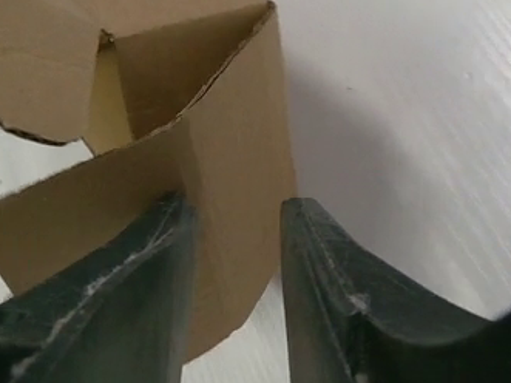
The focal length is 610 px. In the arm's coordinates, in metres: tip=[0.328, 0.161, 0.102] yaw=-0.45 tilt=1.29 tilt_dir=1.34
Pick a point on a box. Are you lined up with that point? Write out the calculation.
Box: pixel (235, 136)
Going straight down, the gripper lands at: (398, 255)
Error right in the picture ~ -0.003 m
Error up in the picture ~ 0.020 m
Picture right, in the arm's axes = (cos(yaw), sin(yaw)) = (cos(-0.45), sin(-0.45)) = (0.900, -0.435)
Picture up, in the arm's axes = (-sin(yaw), cos(yaw)) = (0.435, 0.900)
Move = error right * picture right + error up * picture up = -0.003 * (0.900, -0.435) + 0.020 * (0.435, 0.900) = (0.006, 0.019) m
New position = tip + move = (0.328, 0.161) + (0.006, 0.019) = (0.334, 0.180) m
Length of the move = sqrt(0.006**2 + 0.019**2) = 0.01992 m
Lined up (within 0.02 m)? 0.01992 < 0.02, so yes
